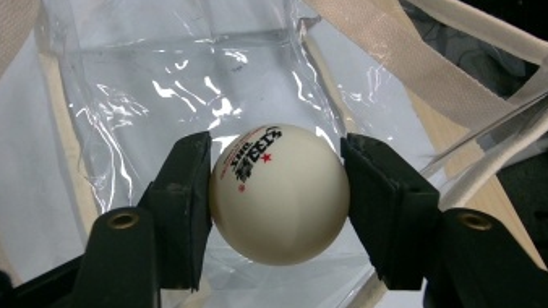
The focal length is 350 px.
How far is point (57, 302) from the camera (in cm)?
6.4
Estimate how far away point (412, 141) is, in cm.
36.9
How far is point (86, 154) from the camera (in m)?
0.263
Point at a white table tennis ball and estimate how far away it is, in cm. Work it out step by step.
Pixel: (279, 193)
Edge pixels: (279, 125), (279, 265)
Apparent size = 265 - 125 = 140 px
Actual size ≈ 3.7 cm
Distance from the camera = focal length × actual size / apparent size = 350 × 3.7 / 140 = 9.2 cm
